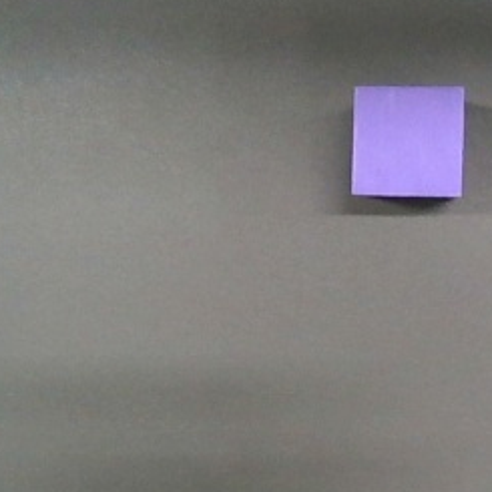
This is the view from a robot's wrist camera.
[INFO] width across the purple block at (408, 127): 6.0 cm
